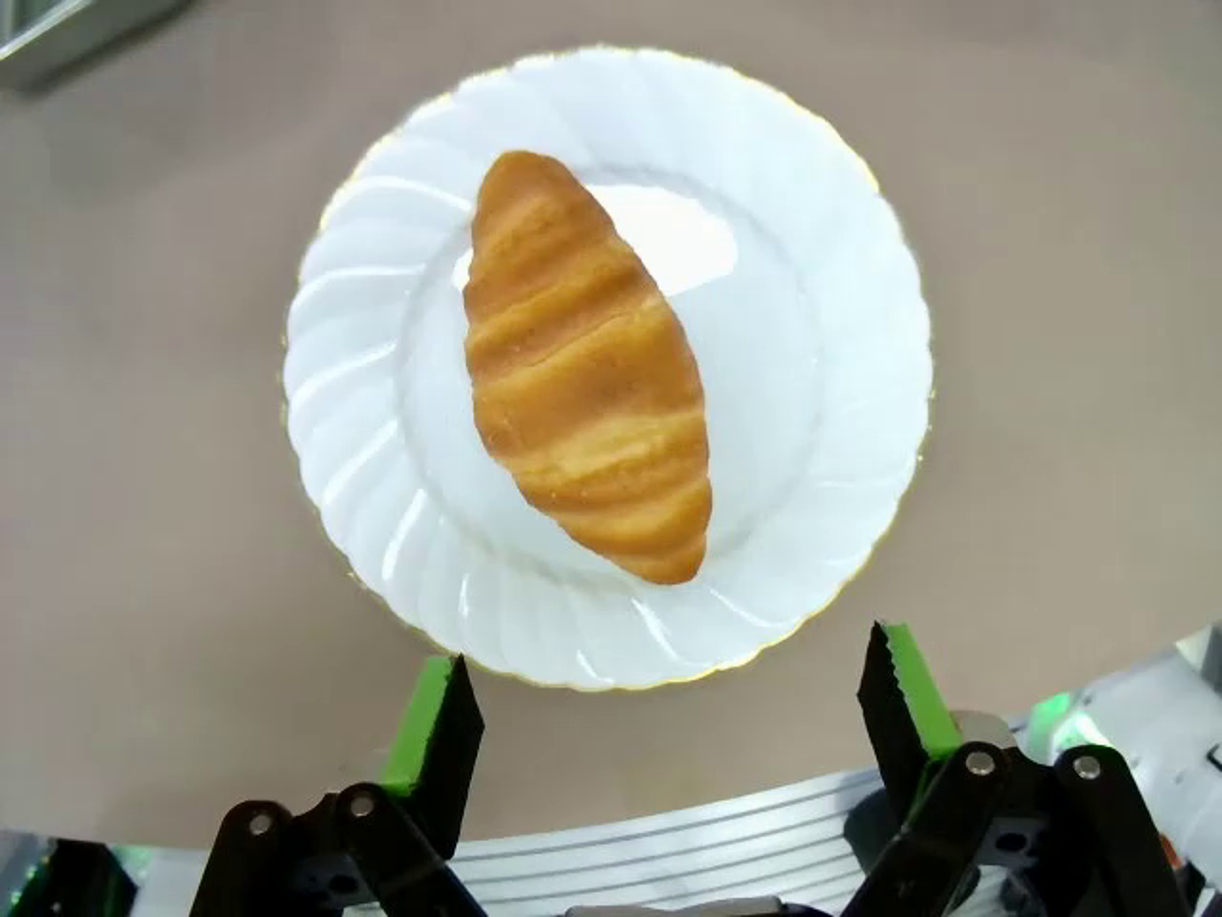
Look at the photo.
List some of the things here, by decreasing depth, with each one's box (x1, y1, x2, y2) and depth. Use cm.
- white plate: [284, 48, 932, 690], 22.1 cm
- golden brown croissant: [464, 151, 712, 583], 18.9 cm

